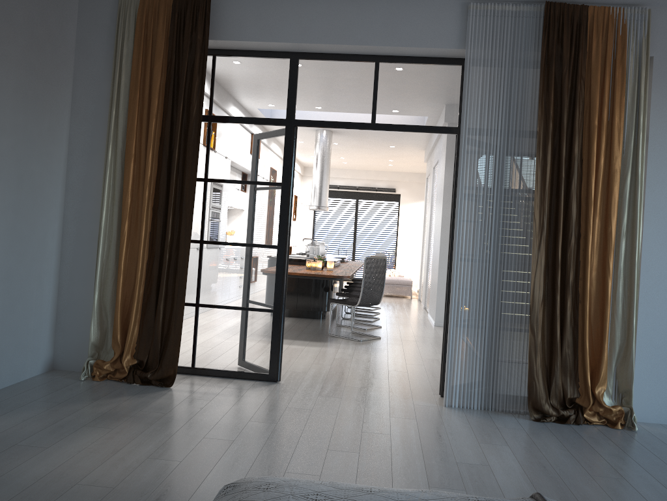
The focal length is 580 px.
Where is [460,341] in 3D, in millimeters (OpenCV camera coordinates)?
(948, 793, 4319)

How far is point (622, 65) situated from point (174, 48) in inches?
133

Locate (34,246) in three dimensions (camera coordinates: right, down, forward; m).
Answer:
(-2.23, 0.08, 4.31)

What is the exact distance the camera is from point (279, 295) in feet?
15.5

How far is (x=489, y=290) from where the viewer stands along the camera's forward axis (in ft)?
14.1

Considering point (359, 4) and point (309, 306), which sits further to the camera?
point (309, 306)

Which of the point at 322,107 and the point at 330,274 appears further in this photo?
the point at 330,274

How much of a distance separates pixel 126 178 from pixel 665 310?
4184mm

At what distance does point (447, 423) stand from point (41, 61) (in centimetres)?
389

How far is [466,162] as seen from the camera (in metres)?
4.37

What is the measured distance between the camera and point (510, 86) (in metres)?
4.35

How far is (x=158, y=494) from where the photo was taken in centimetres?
258

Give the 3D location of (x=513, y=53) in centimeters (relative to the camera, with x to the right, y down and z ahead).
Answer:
(135, -136, 434)

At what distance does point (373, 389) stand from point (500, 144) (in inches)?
85.5

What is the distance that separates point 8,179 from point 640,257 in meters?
4.55

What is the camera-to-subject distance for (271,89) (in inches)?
187

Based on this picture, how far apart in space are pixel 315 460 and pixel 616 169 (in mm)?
2938

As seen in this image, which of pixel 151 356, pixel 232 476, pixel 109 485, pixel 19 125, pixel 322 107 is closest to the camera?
pixel 109 485

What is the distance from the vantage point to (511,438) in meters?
3.69

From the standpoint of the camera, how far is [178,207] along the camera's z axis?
4.48 m

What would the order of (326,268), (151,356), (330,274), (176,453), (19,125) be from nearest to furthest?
(176,453) < (19,125) < (151,356) < (330,274) < (326,268)

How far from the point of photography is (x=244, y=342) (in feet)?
15.6

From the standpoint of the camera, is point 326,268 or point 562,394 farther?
point 326,268
